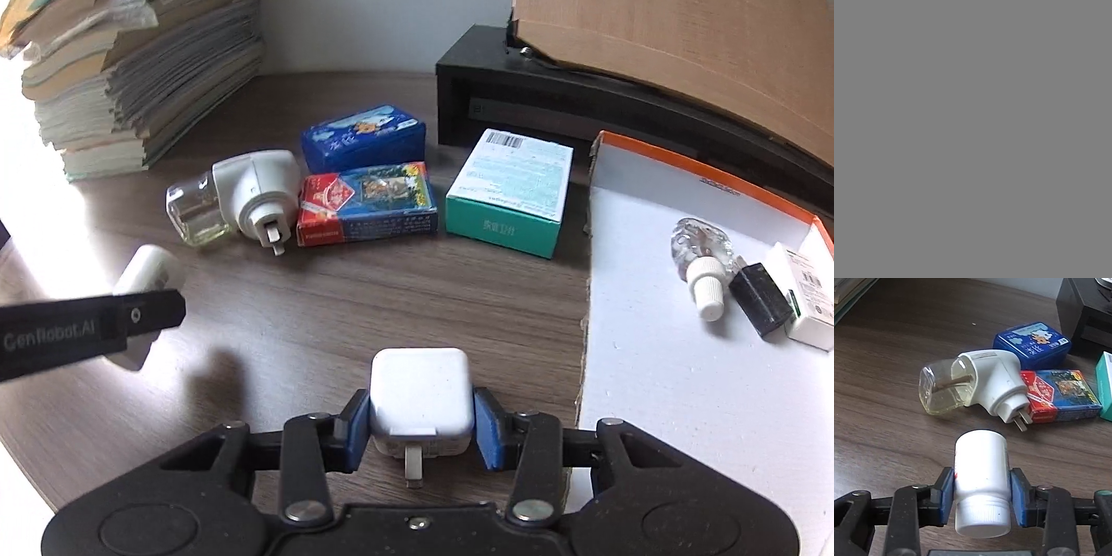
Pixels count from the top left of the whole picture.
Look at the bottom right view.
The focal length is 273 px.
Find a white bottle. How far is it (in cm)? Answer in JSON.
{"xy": [981, 481], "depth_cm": 13.1}
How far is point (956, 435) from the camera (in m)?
0.230
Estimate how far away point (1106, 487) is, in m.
0.217
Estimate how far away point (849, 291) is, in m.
0.314
